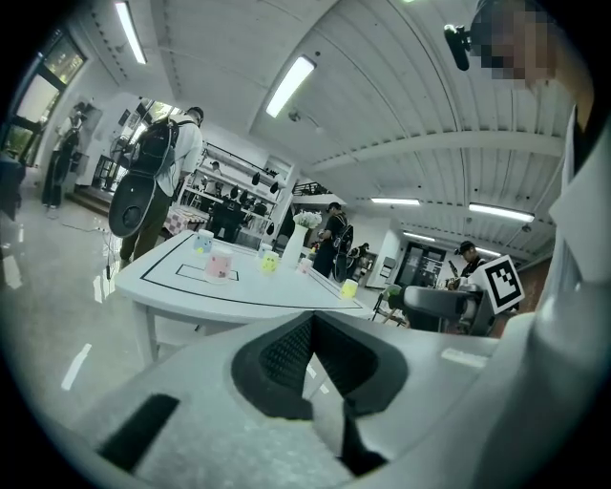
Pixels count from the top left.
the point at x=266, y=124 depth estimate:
256 centimetres
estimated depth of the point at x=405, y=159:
211 centimetres
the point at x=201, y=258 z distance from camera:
42 centimetres
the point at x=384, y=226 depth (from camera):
487 centimetres
